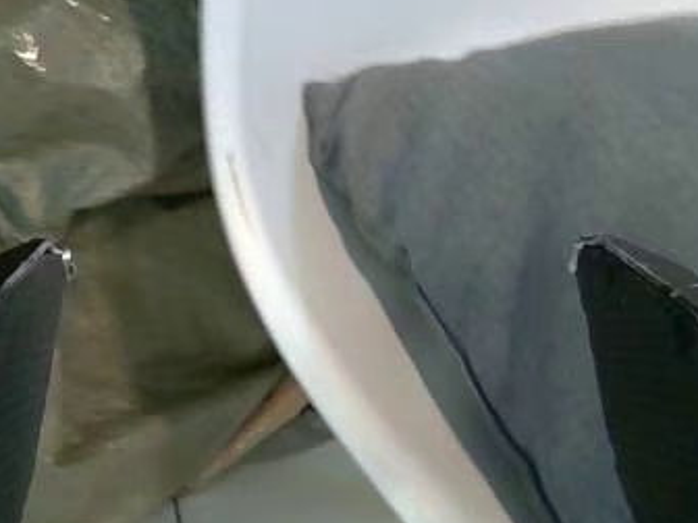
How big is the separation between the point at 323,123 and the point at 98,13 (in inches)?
4.71

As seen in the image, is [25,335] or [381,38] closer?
[25,335]

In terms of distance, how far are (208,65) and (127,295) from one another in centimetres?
19.9

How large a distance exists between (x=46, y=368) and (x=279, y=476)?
701mm

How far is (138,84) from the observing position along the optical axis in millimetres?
391

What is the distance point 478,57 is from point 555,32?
64mm

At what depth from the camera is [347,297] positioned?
1.246 ft

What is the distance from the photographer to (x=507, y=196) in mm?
374

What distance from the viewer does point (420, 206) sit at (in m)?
0.393

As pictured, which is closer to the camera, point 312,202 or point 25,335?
point 25,335

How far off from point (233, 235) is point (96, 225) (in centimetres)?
14.1

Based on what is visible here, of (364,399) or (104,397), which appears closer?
(364,399)

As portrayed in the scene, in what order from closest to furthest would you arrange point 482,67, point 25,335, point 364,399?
point 25,335 < point 364,399 < point 482,67

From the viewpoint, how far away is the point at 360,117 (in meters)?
0.412

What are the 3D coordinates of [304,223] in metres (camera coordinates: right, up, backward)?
(-0.021, 0.018, -0.386)

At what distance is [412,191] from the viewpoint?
39.7 cm

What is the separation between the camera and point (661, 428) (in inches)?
3.76

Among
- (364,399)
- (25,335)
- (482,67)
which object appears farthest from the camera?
(482,67)

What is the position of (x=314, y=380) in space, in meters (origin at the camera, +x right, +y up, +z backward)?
(-0.014, -0.047, -0.346)

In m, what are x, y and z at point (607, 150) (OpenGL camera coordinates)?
(0.105, 0.047, -0.355)

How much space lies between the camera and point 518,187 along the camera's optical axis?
0.373 metres

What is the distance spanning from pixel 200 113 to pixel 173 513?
44.9cm

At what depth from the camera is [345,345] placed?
0.364 meters
